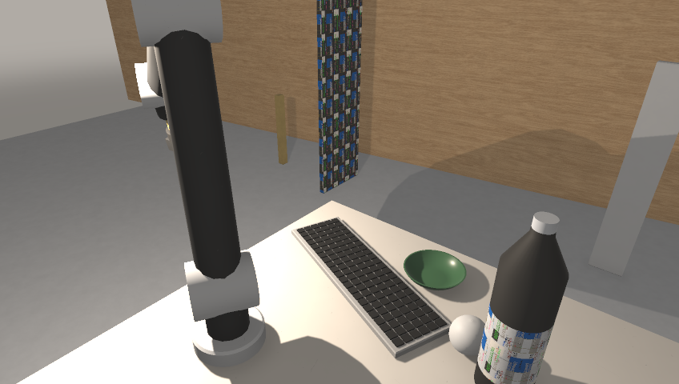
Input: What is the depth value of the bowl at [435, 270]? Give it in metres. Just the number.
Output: 0.951
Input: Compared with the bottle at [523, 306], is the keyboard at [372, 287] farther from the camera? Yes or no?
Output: yes
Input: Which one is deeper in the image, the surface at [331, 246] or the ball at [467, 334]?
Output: surface at [331, 246]
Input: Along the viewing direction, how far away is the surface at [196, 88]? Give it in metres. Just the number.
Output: 0.583
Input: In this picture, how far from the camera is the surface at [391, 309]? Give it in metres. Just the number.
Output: 0.826
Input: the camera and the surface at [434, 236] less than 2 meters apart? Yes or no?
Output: no
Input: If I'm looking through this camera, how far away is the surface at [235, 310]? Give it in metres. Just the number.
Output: 0.708
